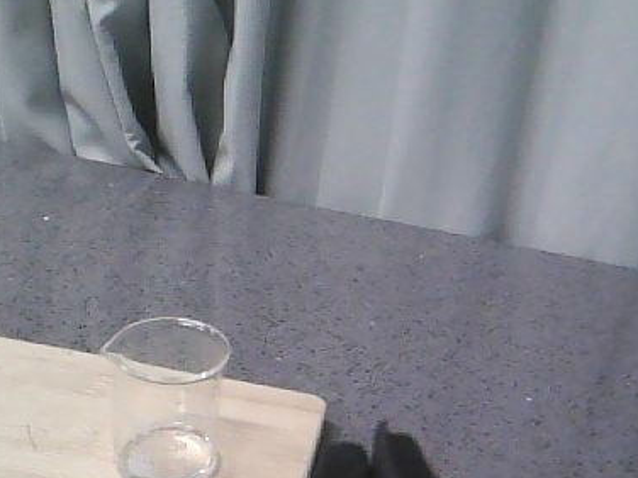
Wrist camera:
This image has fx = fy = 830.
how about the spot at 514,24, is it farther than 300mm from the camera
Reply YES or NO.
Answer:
YES
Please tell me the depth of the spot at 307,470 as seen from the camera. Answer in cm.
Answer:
38.3cm
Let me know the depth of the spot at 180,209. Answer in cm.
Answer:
68.9cm
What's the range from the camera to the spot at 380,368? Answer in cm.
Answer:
50.2cm
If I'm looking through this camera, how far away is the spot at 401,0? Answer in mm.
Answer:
674mm
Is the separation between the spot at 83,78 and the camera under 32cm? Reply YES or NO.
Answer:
NO
